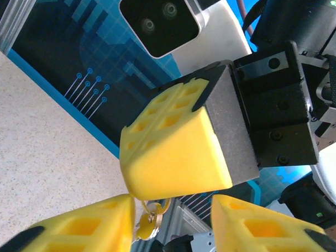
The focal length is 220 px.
What's the depth to the spot at pixel (108, 31)? Measure in cm. Leave out the unit.
Answer:
63.8
Estimate how far from the lens the spot at pixel (303, 212) is. Measure in cm. Leave out the unit.
Answer:
36.4
I'd like to know which is nearer the camera: the spot at pixel (227, 80) or the spot at pixel (40, 43).
Answer:
spot at pixel (227, 80)
How much distance separates the camera from the spot at pixel (123, 70)? Measure in cm. Leave out the unit.
Answer:
66.6
Is the spot at pixel (240, 65) at a shallower depth than the spot at pixel (28, 40)?
Answer:
Yep
Between the spot at pixel (240, 65) and the spot at pixel (28, 40), how far is it? Measure in cm. Leave out the unit.
Answer:
79.6
How far is the spot at pixel (123, 70) located from the spot at pixel (40, 43)? Measure in cm. Leave out the unit.
Answer:
29.2
